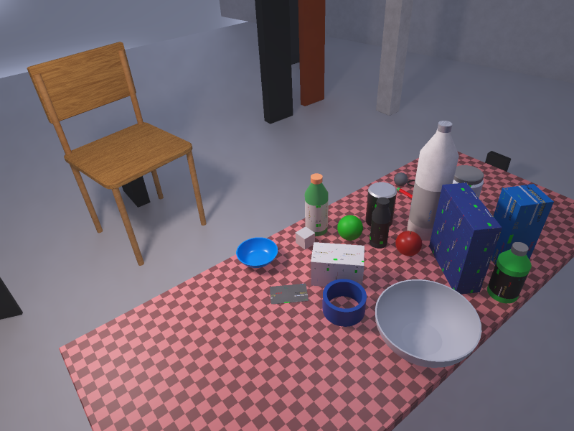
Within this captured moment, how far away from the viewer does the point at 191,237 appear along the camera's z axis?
2131mm

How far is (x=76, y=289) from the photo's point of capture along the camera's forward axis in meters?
1.88

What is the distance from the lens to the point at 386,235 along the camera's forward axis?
42.28 inches

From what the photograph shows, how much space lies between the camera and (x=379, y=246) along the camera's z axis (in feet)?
3.57

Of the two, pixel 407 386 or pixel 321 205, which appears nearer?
pixel 407 386

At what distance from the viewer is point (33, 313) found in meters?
1.78

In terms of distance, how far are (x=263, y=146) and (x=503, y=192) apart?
203.7 cm

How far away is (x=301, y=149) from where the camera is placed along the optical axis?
2.80 meters

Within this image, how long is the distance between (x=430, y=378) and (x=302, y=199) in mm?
1609

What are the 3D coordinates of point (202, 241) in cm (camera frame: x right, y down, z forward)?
(-41.9, 12.7, 210.5)

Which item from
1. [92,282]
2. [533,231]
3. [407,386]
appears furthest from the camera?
[92,282]

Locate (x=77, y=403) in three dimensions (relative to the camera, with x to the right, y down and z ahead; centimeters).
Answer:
(-72.1, 64.4, 145.6)

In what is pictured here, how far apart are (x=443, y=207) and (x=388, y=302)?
0.864ft

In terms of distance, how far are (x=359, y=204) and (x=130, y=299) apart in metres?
1.12

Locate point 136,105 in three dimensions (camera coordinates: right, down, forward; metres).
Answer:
(-0.734, -0.537, 2.068)

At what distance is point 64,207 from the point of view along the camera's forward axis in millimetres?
2385

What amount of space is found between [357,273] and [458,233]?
0.23 metres

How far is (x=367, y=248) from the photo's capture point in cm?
109.5

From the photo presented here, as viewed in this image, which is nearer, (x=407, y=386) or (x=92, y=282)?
(x=407, y=386)

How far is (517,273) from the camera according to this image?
2.884 ft

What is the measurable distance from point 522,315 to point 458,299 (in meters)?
1.00

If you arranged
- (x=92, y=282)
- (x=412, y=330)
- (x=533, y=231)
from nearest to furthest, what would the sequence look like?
(x=412, y=330) → (x=533, y=231) → (x=92, y=282)

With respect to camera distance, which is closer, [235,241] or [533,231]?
[533,231]
